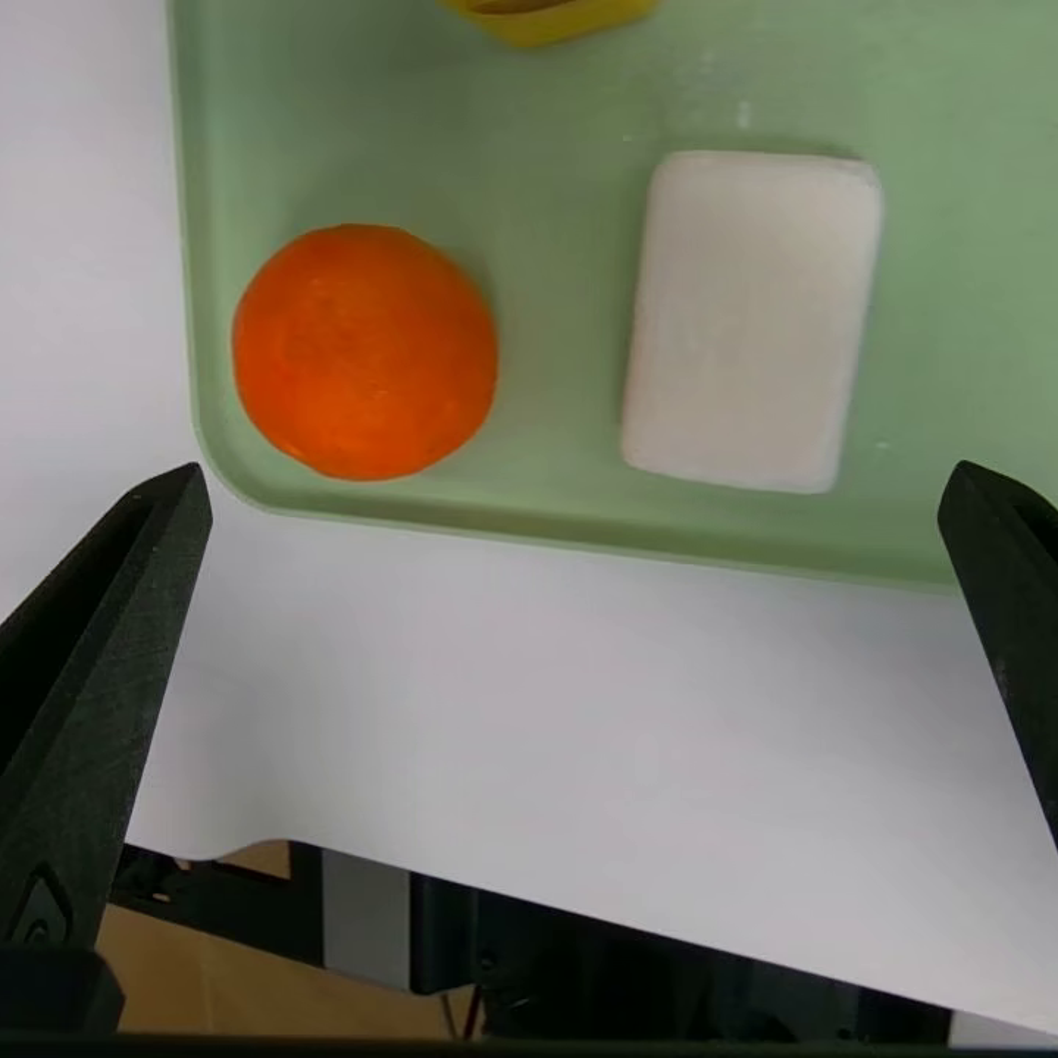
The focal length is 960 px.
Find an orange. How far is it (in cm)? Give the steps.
Location: (360, 313)
Endpoints: (234, 352), (497, 352)
Size in the image = 497 - 234 = 263 px
Real size ≈ 7.2 cm
Depth = focal length × real size / size in the image = 960 × 7.2 / 263 = 26.3 cm
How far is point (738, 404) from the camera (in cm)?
25.4
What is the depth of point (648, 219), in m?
0.256
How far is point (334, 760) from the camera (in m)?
0.372
